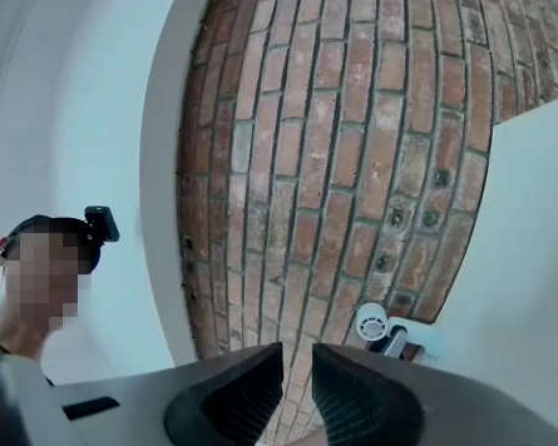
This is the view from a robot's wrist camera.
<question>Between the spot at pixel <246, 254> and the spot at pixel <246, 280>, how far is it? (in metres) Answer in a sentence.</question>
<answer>The distance separating the spot at pixel <246, 280> and the spot at pixel <246, 254> is roughly 0.07 metres.</answer>
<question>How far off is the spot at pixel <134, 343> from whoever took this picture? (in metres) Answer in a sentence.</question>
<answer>Seen from the camera, the spot at pixel <134, 343> lies at a depth of 0.57 metres.</answer>
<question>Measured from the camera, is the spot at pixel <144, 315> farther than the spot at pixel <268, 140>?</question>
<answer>Yes</answer>
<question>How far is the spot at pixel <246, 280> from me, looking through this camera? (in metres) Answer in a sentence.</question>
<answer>From the lens, the spot at pixel <246, 280> is about 0.46 metres away.</answer>
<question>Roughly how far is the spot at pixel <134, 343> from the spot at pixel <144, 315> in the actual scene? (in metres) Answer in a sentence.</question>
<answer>The 3D distance between the spot at pixel <134, 343> and the spot at pixel <144, 315> comes to 0.30 metres.</answer>
